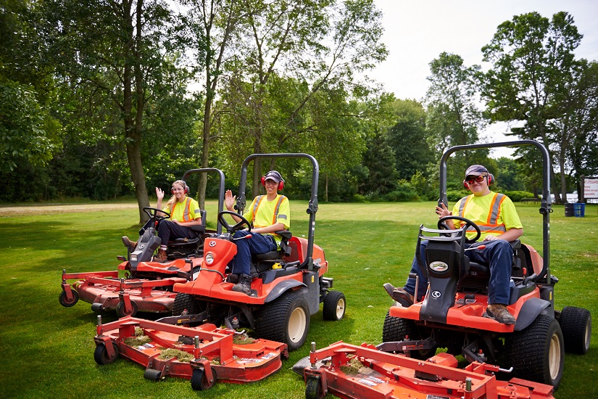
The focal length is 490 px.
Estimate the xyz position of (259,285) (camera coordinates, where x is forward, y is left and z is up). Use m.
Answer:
(5.91, 0.48, -1.04)

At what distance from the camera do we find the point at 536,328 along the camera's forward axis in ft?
14.5

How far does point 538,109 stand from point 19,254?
42.5 m

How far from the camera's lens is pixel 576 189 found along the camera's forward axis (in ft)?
176

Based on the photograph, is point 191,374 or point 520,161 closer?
point 191,374

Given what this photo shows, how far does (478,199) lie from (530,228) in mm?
17033

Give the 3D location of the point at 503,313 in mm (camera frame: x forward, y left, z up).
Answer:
(4309, -1799, -998)

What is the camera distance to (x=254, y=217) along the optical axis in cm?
680

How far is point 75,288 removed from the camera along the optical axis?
761 cm

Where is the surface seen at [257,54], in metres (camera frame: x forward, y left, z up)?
(25.47, 2.15, 7.56)

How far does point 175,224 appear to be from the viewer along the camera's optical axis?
8688mm

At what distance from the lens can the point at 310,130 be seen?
27.3 metres

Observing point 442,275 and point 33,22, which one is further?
point 33,22

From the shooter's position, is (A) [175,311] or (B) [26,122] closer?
(A) [175,311]

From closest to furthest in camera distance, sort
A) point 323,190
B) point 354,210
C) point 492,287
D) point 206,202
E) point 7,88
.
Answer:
point 492,287 < point 7,88 < point 354,210 < point 206,202 < point 323,190

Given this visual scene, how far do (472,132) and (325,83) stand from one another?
29.8 m

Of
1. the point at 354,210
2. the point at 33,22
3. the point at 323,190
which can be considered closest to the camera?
the point at 33,22

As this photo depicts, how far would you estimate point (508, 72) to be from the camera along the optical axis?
144ft

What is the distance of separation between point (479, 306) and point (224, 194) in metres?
4.48

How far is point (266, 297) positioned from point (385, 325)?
1.38m

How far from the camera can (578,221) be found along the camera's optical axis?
2458cm

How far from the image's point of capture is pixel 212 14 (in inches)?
868

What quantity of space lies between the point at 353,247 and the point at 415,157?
60115mm
